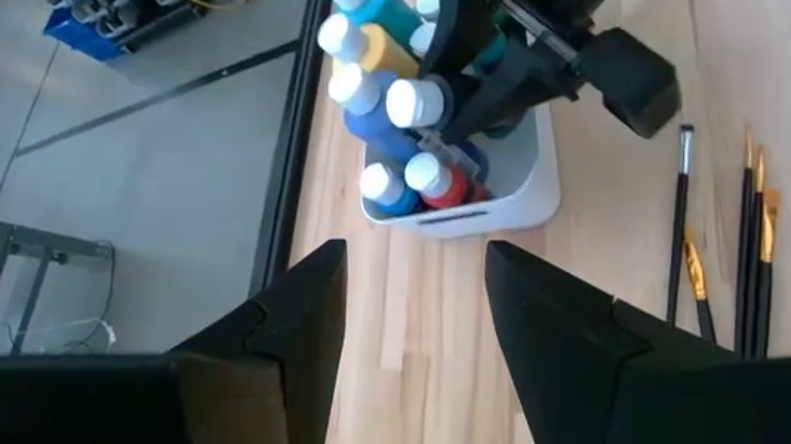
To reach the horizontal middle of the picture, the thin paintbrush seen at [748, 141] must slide left.
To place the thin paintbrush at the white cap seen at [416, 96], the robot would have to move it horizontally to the left in the image.
